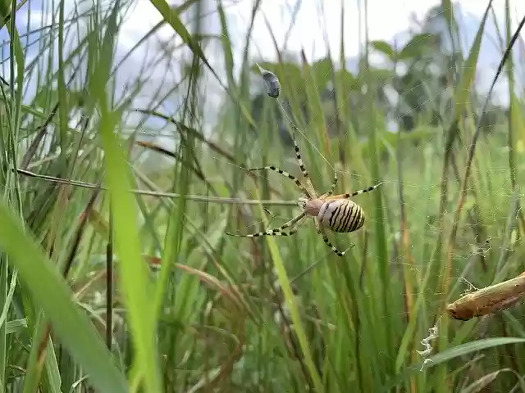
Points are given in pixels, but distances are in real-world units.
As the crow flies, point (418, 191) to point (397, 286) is 1 inch.
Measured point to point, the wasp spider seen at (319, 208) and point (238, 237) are 1 inch apart.
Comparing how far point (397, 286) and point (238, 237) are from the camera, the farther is point (238, 237).
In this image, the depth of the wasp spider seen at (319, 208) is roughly 8 inches.
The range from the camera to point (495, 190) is 7 inches.
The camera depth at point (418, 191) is 8 inches.
